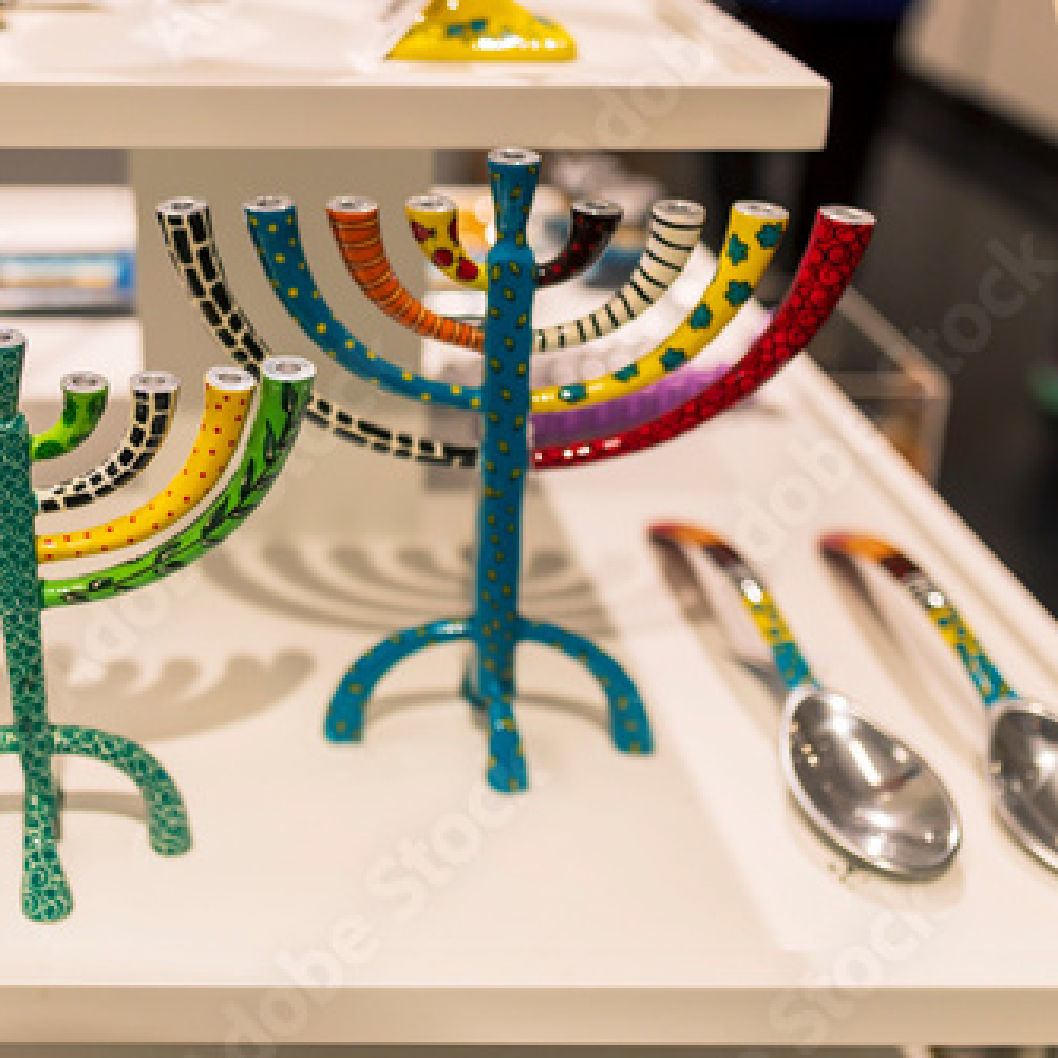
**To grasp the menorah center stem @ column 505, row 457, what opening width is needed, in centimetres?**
1.7 cm.

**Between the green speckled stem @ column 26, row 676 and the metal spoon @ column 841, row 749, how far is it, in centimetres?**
33.0 cm.

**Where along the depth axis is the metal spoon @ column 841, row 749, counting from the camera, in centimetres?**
104.3 cm.

